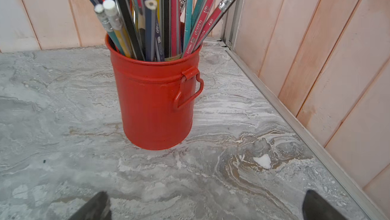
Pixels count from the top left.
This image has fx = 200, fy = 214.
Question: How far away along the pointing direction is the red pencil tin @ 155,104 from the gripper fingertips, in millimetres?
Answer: 105 mm from the fingertips.

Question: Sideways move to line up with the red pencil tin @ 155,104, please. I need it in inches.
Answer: For the red pencil tin @ 155,104: 1.8 in left.

